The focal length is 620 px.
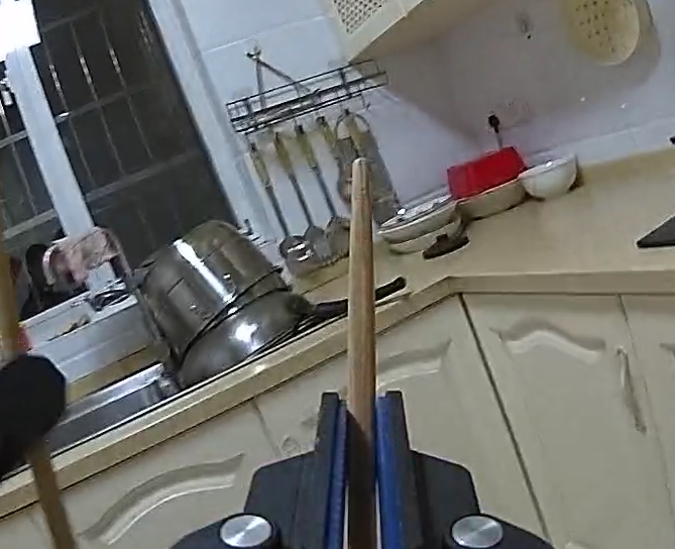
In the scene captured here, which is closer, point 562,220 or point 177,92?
point 562,220

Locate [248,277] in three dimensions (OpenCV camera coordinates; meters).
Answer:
(-0.180, 0.005, 1.261)

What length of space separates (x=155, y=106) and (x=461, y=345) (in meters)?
1.04

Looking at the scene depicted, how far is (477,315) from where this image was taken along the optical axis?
3.723ft

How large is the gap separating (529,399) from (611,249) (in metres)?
0.36

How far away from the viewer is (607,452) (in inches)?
36.85

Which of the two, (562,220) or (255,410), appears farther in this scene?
(562,220)

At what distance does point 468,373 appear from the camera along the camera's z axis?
1165 millimetres

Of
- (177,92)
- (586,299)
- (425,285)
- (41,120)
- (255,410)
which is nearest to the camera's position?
(586,299)

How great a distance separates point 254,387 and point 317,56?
1037 mm

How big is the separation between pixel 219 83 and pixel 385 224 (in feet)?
1.93

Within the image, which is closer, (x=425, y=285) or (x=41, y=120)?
(x=425, y=285)

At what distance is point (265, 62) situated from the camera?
162.1 cm

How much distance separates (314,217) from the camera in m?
1.66

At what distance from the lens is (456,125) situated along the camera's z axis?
5.973 feet

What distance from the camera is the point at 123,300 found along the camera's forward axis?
1.39 m

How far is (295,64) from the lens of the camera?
1653 mm

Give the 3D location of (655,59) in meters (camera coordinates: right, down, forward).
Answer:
(0.678, -0.459, 1.154)

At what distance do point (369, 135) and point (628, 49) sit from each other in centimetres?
77.0

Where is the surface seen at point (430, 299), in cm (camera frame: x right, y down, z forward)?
(16.9, 4.5, 113.3)

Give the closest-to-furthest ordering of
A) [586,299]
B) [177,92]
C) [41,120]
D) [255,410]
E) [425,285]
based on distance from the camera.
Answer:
1. [586,299]
2. [255,410]
3. [425,285]
4. [41,120]
5. [177,92]

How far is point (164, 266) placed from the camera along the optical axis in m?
1.28

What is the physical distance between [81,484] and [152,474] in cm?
12.2
